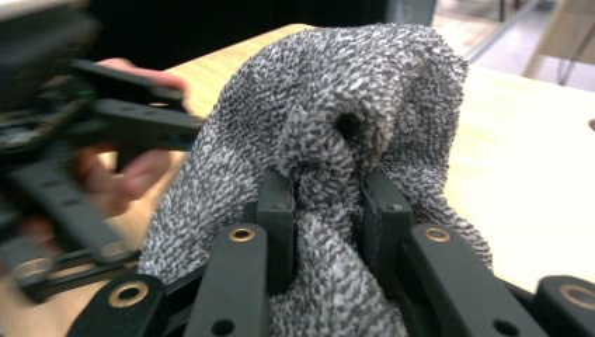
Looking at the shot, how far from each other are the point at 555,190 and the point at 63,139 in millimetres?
357

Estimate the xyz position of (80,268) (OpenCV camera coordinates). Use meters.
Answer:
(-0.070, 0.033, 0.098)

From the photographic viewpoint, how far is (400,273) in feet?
0.239

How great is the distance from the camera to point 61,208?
10.2 centimetres

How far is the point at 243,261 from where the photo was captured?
0.061m

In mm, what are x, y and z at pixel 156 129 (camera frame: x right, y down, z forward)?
(-67, -18, 144)

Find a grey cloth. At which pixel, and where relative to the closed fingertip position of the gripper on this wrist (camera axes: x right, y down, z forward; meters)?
(336, 141), offset (0.001, -0.014, -0.033)

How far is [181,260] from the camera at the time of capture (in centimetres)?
8.4

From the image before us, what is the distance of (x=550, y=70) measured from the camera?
4.270 feet

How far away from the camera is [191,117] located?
0.512 feet

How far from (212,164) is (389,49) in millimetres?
61

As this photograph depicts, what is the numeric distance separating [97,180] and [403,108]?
14.9cm

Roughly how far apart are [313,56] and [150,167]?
10.5 cm

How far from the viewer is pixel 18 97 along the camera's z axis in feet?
0.365

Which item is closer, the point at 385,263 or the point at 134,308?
the point at 134,308

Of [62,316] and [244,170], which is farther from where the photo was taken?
[62,316]

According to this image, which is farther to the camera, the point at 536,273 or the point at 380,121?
the point at 536,273

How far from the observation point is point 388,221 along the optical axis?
7.2cm
